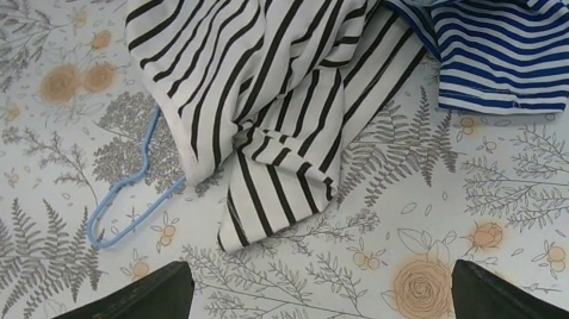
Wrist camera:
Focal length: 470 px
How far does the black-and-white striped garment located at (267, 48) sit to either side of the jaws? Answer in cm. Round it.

4cm to the left.

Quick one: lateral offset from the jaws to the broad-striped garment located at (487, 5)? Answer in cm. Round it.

12cm to the right.

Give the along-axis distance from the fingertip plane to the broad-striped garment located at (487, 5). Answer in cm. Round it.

24cm.

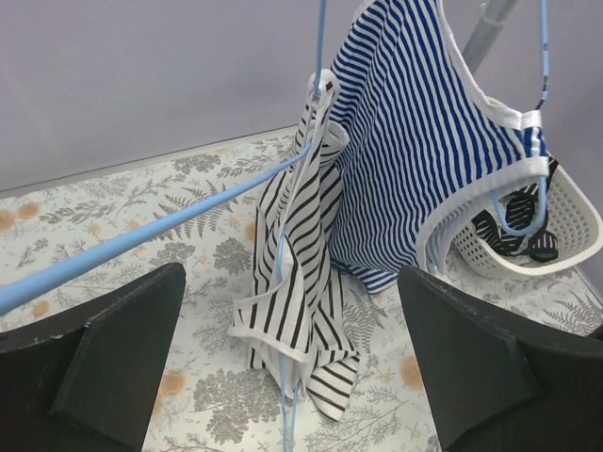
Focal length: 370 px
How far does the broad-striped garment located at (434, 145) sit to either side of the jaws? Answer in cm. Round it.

12cm to the right.

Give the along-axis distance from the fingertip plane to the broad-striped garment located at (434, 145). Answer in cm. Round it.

18cm.

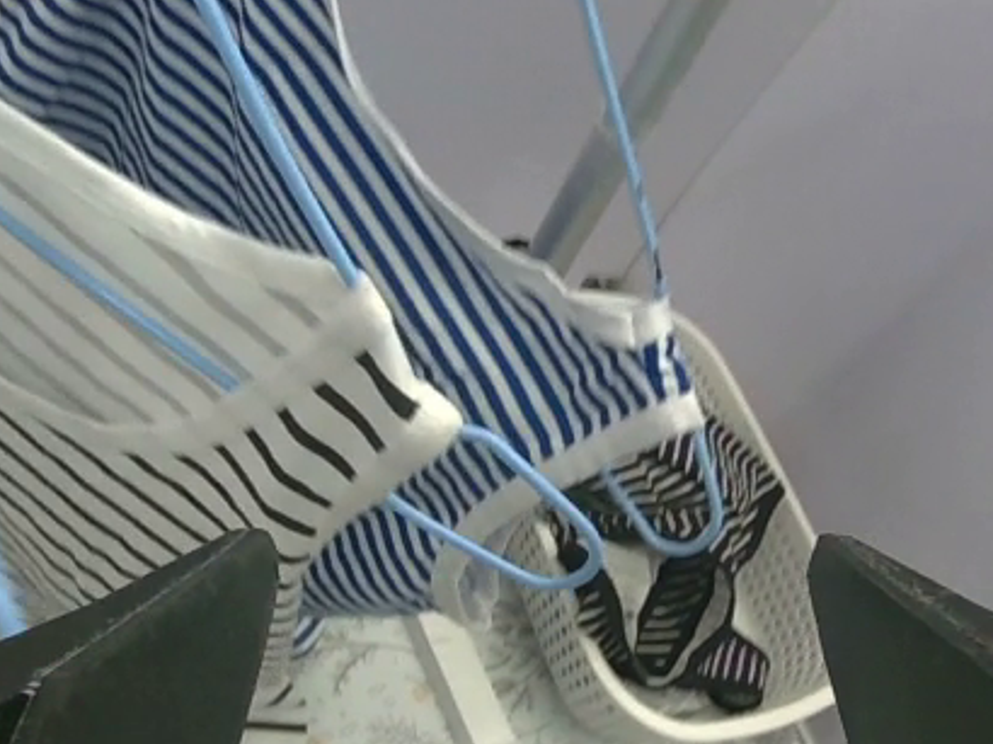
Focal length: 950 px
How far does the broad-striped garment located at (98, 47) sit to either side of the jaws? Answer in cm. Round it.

18cm to the left.

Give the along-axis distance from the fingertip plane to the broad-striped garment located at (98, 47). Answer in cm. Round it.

27cm.

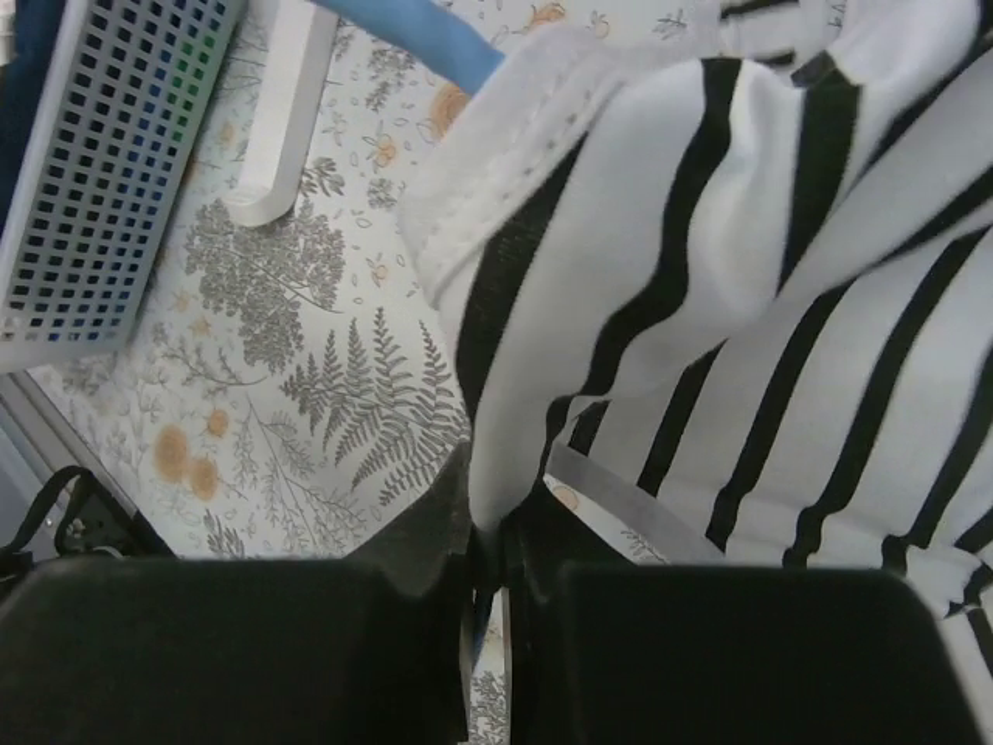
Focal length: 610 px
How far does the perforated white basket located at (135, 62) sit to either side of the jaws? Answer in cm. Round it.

21cm to the left.

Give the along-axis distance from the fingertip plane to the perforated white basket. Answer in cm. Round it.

28cm.

